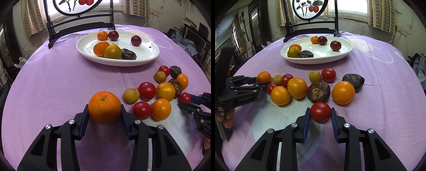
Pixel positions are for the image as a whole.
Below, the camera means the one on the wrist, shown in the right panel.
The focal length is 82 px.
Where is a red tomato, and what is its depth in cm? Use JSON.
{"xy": [320, 110], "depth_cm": 10.5}
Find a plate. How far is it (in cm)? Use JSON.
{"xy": [318, 61], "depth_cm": 18.5}
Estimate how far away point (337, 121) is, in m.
0.086
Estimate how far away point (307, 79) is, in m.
0.181
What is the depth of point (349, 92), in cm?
11.7
